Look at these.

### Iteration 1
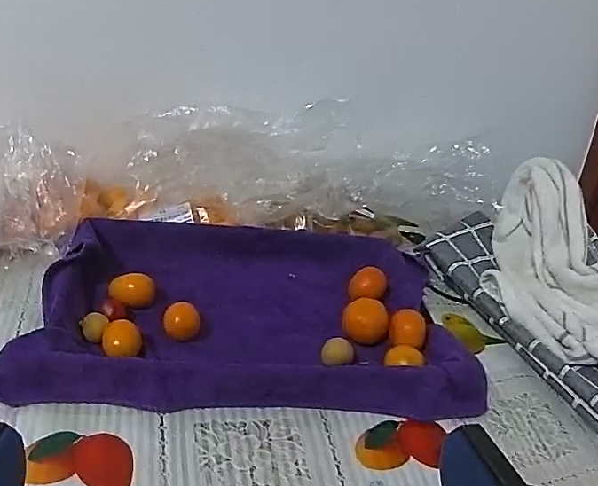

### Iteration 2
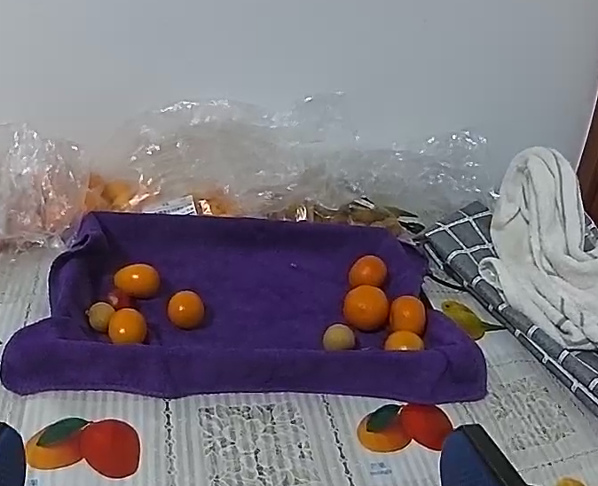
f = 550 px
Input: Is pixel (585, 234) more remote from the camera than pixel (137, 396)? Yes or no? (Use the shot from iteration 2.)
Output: Yes
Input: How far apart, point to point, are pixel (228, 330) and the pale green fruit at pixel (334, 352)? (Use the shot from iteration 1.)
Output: ~0.097 m
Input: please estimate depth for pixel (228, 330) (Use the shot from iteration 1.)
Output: It's 0.472 m away.
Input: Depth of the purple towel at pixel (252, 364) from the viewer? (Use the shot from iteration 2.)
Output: Roughly 0.402 m.
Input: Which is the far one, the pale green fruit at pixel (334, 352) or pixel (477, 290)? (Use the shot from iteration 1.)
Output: Pixel (477, 290) is farther.
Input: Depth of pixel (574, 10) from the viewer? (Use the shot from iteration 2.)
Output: Roughly 0.666 m.
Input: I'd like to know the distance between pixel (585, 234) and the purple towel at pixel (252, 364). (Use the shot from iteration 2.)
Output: I get 0.383 m.
